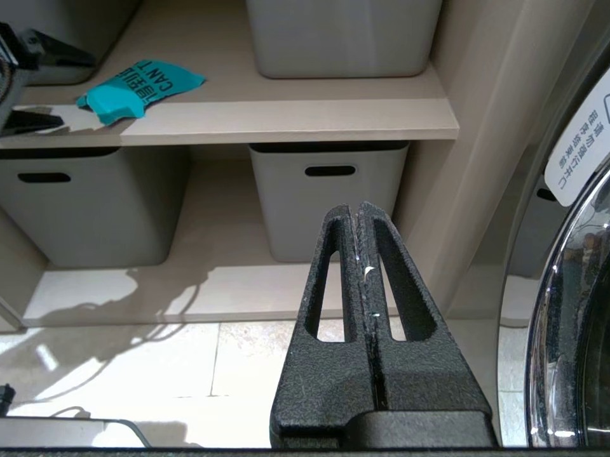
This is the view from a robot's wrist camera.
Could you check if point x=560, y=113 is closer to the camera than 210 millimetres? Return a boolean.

false

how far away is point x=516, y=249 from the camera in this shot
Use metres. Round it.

0.36 metres

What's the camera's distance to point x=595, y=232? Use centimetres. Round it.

27 centimetres

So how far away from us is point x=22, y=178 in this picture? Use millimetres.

644 millimetres

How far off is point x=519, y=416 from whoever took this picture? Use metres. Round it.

0.34 metres

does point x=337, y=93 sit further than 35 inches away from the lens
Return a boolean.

false

